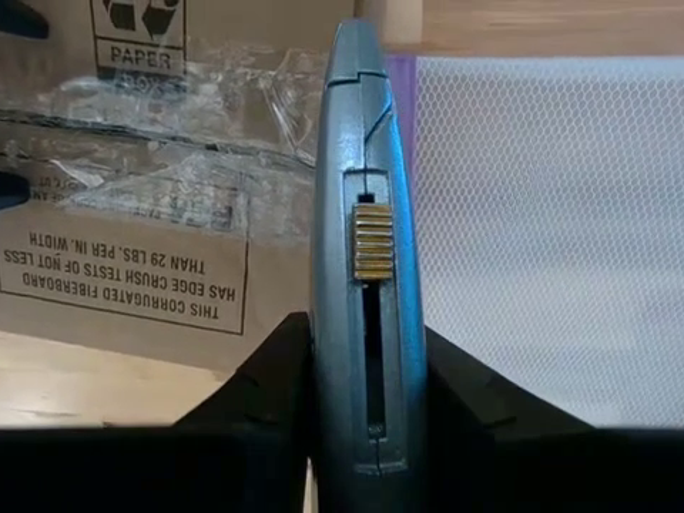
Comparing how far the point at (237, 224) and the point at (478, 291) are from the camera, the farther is the point at (478, 291).
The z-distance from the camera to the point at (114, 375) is 34.4 cm.
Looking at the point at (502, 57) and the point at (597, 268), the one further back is the point at (597, 268).
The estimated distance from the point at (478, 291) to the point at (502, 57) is 13.2 cm.
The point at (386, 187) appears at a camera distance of 8.2 cm.
